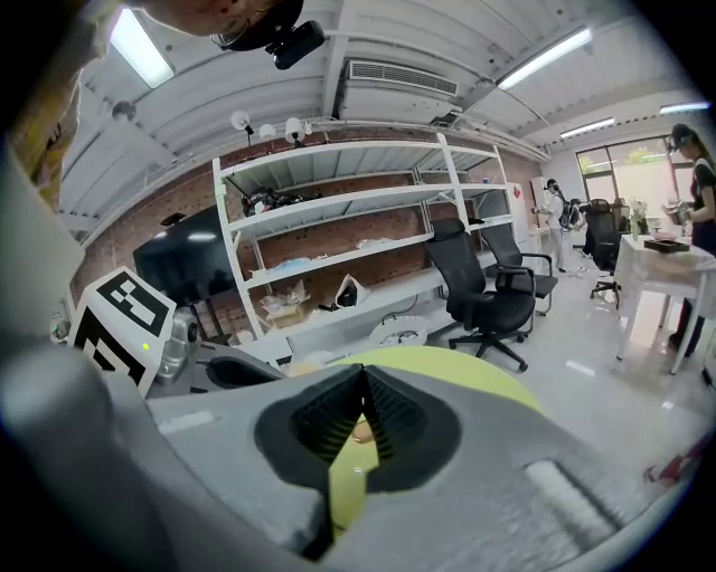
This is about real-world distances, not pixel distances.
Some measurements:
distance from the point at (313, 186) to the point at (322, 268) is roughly 0.92 m
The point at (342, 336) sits 1.78 m from the camera.
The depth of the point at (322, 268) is 1.82 m.
